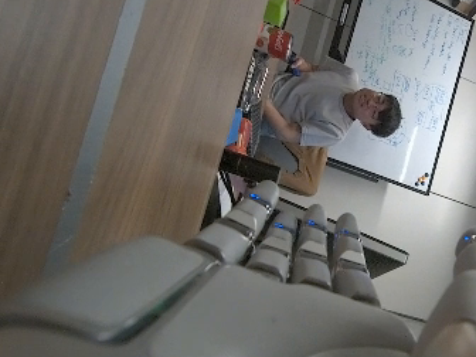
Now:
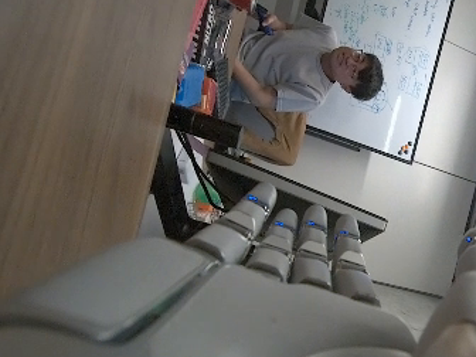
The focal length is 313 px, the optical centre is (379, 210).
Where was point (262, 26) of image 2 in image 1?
[290, 68]
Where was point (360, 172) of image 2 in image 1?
[377, 202]
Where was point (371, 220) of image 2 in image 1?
[390, 252]
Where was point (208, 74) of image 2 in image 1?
[246, 115]
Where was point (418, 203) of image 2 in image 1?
[434, 233]
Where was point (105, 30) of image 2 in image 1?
[188, 97]
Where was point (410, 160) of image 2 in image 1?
[426, 191]
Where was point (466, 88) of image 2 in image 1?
out of view
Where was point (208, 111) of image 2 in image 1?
[243, 148]
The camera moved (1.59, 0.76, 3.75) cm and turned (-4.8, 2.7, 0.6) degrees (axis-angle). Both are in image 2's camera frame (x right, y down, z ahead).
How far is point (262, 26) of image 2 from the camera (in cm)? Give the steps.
Match in image 1: (290, 68)
Lens distortion: small, but non-square pixels can throw off triangulation
Depth ≈ 142.3 cm
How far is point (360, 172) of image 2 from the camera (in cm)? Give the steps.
Match in image 1: (377, 202)
Lens distortion: small
Corrected for the turn = (377, 202) rotated by (4.8, -2.7, -0.6) degrees = (362, 176)
Disparity in y = 176 - 172 = 4 px, too small to triangulate
Depth ≈ 218.3 cm
